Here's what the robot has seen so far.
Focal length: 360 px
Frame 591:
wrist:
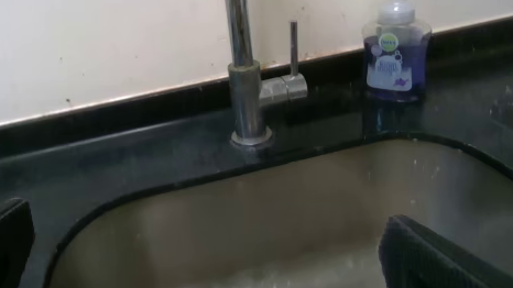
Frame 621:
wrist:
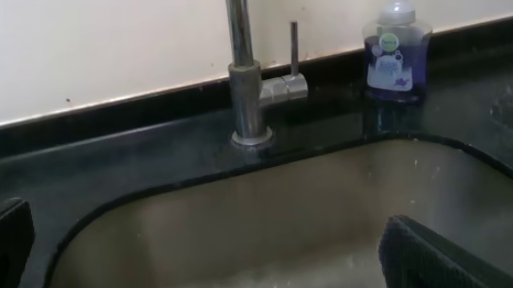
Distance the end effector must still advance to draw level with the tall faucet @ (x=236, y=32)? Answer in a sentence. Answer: The tall faucet @ (x=236, y=32) is 323 millimetres ahead.
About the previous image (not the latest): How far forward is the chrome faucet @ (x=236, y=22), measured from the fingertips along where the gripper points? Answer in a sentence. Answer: The chrome faucet @ (x=236, y=22) is 323 millimetres ahead.
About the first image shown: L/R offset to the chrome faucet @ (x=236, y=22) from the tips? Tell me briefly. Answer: Should be 26 millimetres to the right.
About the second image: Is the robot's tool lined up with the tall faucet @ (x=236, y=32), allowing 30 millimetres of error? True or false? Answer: false
